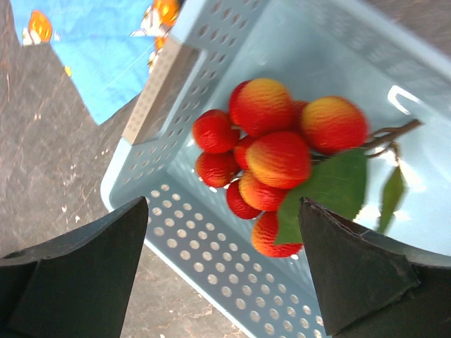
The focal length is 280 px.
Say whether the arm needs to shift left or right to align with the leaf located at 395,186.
Right!
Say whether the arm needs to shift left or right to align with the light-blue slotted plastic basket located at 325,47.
Right!
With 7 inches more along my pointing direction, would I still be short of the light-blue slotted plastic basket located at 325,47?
no
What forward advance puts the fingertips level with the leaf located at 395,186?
24 millimeters more.
